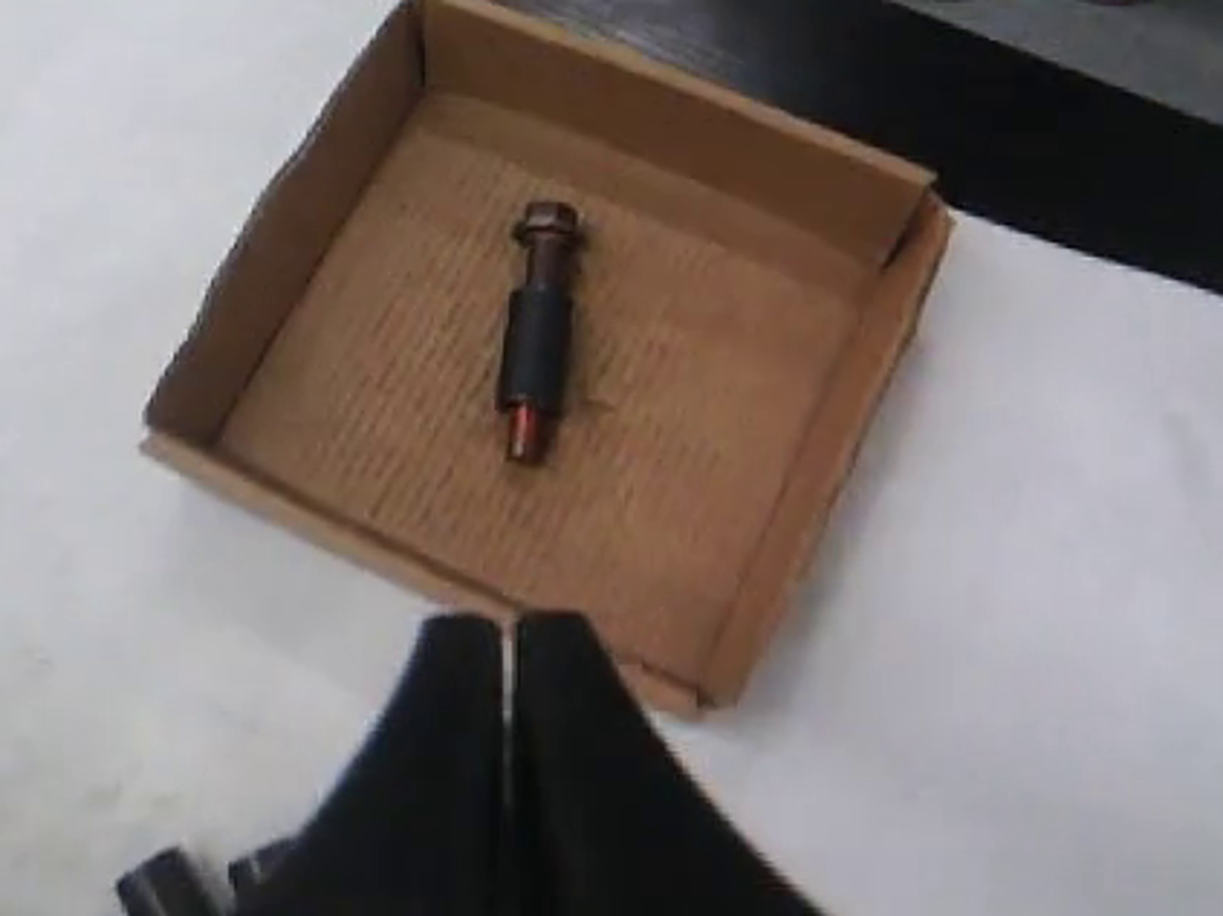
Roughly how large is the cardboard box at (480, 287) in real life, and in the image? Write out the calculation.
Physical size ≈ 17.3 cm
Endpoints: (269, 185), (851, 468)
Size in the image = √((851 - 269)² + (468 - 185)²) = 647 px
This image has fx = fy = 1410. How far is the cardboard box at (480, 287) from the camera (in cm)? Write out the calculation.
Depth = focal length × physical size / size in the image = 1410 × 17.3 / 647 = 37.7 cm
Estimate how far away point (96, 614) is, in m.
0.393
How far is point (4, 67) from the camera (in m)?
0.463
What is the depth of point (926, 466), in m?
0.400
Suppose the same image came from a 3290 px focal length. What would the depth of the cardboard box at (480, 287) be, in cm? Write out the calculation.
Depth = focal length × physical size / size in the image = 3290 × 17.3 / 647 = 88.0 cm
